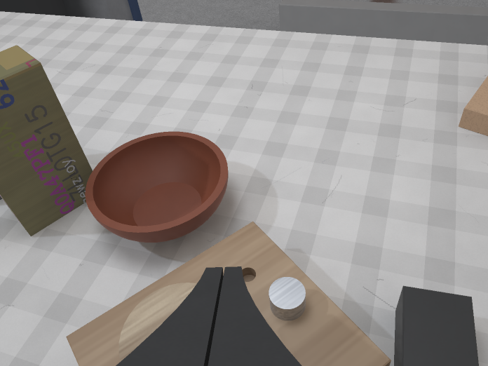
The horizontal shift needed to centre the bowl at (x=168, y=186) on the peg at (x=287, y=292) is 0.108 meters.
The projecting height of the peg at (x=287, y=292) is 0.010 meters.
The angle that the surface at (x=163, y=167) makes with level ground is 48°.
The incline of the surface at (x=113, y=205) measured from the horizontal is 53°.
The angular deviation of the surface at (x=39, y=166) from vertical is 0°.
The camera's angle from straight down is 45°.
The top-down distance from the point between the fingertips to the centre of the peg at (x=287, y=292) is 0.024 meters.
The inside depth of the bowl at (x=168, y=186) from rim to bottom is 0.026 meters.
